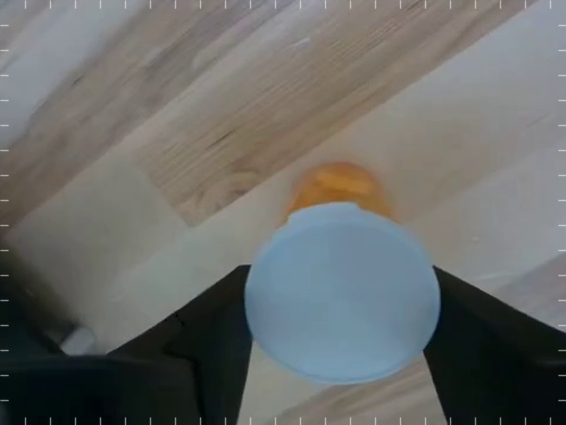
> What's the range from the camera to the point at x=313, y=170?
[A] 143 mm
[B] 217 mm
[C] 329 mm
A
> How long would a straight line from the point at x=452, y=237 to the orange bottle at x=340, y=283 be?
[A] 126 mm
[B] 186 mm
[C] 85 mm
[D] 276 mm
C
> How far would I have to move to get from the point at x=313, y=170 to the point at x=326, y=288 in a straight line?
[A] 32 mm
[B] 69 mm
B
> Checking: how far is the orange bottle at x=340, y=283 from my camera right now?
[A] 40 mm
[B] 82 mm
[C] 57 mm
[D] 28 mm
B
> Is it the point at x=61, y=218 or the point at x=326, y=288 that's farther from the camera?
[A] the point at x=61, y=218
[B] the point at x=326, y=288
A
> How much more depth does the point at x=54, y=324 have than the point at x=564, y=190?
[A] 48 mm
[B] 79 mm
A
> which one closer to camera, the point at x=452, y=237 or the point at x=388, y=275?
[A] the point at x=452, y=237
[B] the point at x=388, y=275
B
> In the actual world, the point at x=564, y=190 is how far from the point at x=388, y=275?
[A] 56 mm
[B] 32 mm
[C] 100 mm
C
